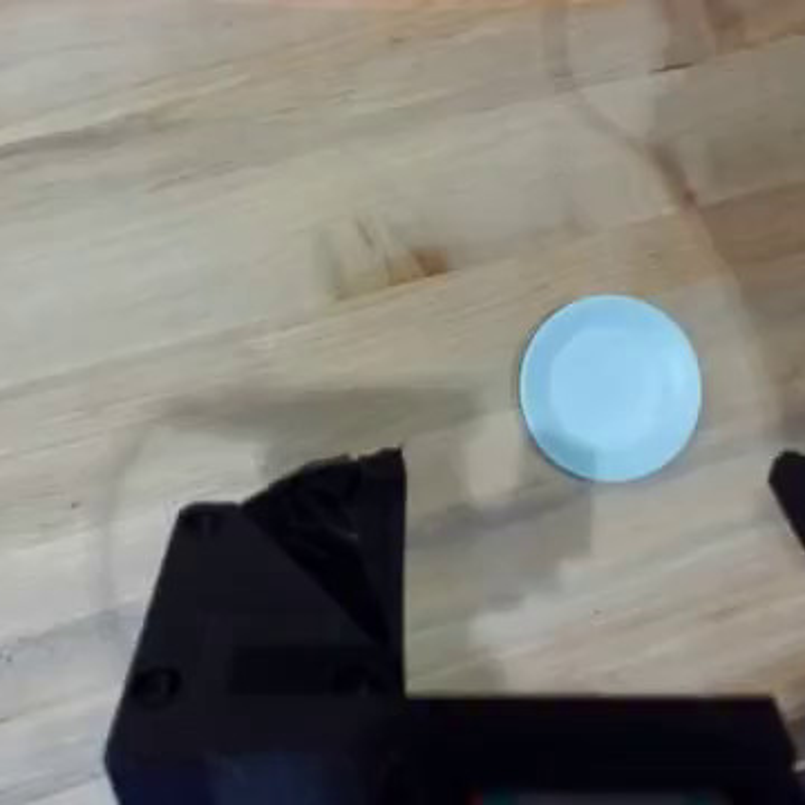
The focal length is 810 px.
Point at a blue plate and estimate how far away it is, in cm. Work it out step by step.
Position in the image: (607, 365)
Edge pixels: (610, 296), (610, 479)
Size in pixels = 479 - 296 = 183 px
Physical size ≈ 11.3 cm
Depth = focal length · physical size / size in pixels = 810 · 11.3 / 183 = 50.0 cm
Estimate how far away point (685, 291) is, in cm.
51.5
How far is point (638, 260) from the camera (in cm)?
51.2
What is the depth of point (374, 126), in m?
0.498
